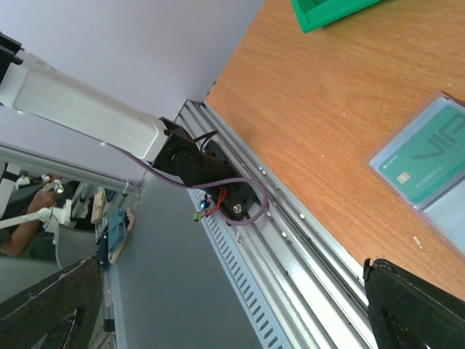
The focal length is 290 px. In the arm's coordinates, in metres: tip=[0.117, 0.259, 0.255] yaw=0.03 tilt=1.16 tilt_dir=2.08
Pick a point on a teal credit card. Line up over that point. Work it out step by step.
Teal credit card: at (422, 161)
Where the gripper would land: (444, 306)
Offset right in the picture ≈ 0.025 m, ignoring height (the point only appears left of the landing spot because of the viewpoint)
Offset up in the picture ≈ 0.126 m
Picture right, in the arm's axes = (cos(yaw), sin(yaw)) = (cos(0.03), sin(0.03)) = (1.000, 0.030)
Picture up, in the arm's axes = (-sin(yaw), cos(yaw)) = (-0.030, 1.000)
Move = offset right · picture right + offset up · picture up = 0.025 · (1.000, 0.030) + 0.126 · (-0.030, 1.000) = (0.021, 0.127) m
Goal = tip + move = (0.117, 0.259) + (0.021, 0.127) = (0.138, 0.386) m
Length of the move = √(0.021² + 0.127²) = 0.129 m
Lined up to begin with (within 0.02 m)? 0.129 ≥ 0.02, so no
